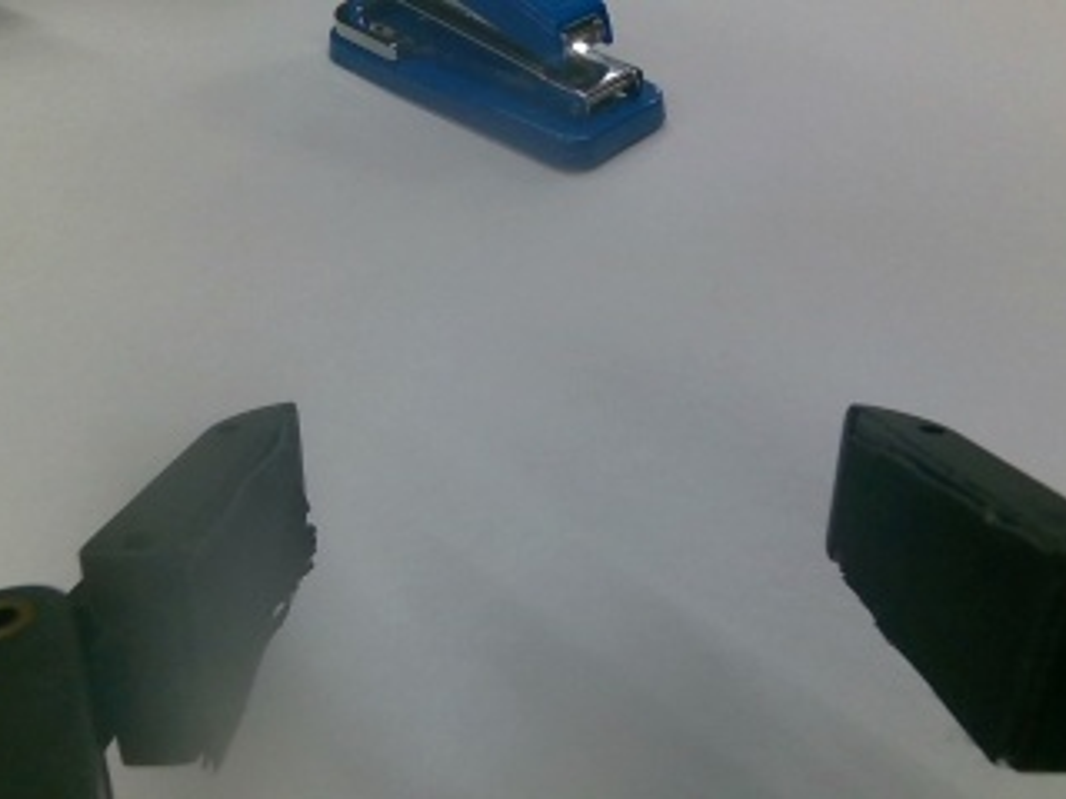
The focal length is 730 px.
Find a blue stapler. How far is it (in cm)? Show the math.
Position in the image: (501, 61)
Edge pixels: (381, 84), (651, 84)
Size in pixels = 651 - 381 = 270 px
Actual size: about 9.5 cm
Depth = focal length * actual size / size in pixels = 730 * 9.5 / 270 = 25.7 cm
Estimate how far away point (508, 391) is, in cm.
16.8
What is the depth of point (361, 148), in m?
0.239
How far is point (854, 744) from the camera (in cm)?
11.7
